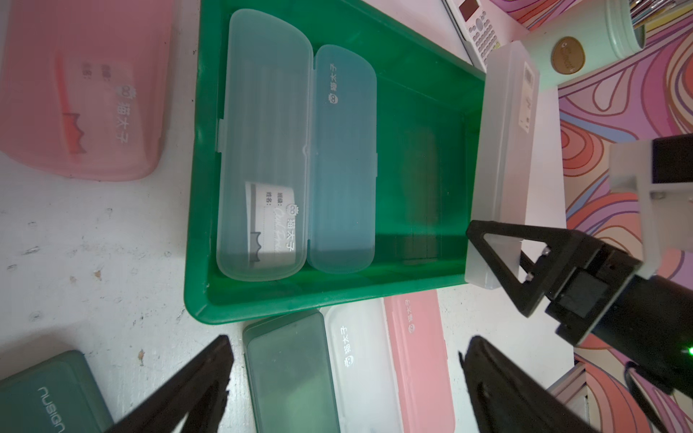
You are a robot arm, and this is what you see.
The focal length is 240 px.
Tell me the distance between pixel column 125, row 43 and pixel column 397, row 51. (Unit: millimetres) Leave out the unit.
237

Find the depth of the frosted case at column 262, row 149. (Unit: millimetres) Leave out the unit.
207

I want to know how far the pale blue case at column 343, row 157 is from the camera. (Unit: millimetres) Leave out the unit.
251

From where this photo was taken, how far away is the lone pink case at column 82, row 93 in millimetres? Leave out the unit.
153

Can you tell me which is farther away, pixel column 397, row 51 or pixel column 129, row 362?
pixel column 397, row 51

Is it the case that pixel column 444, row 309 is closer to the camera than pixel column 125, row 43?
No

